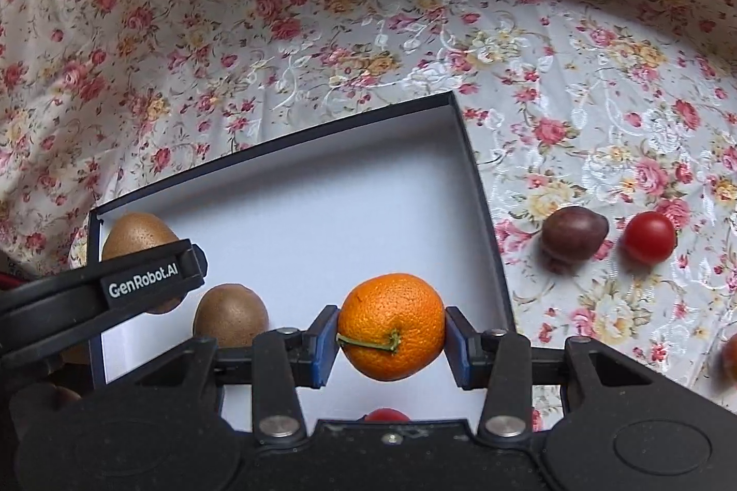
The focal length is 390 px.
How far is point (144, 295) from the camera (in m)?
0.125
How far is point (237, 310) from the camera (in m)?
0.218
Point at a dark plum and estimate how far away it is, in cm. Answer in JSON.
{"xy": [573, 236], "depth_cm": 20.4}
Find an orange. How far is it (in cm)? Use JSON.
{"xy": [392, 327], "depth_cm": 12.0}
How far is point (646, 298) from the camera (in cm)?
20.7
